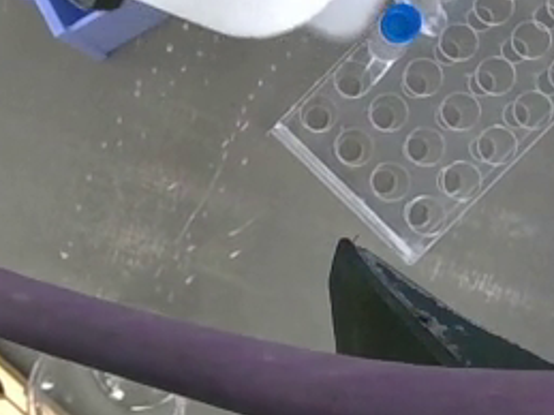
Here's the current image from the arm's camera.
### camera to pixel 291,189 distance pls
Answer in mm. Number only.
364

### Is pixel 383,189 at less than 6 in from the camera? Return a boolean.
False

